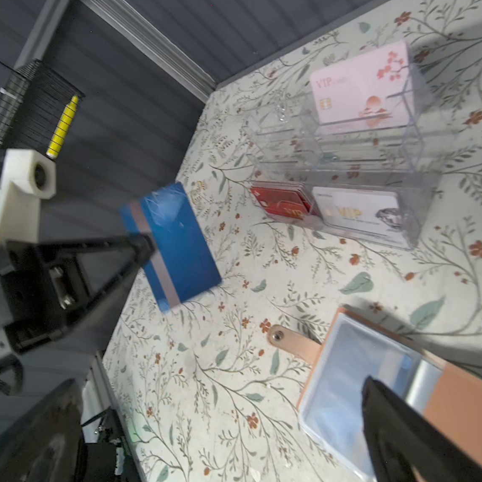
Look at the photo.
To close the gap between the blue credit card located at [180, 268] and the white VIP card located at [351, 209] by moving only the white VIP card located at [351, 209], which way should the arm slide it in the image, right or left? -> left
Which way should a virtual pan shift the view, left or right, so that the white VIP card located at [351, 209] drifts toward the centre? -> right
